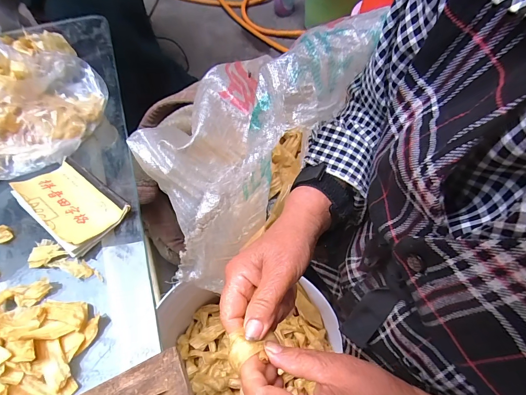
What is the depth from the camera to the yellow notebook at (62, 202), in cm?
40.9
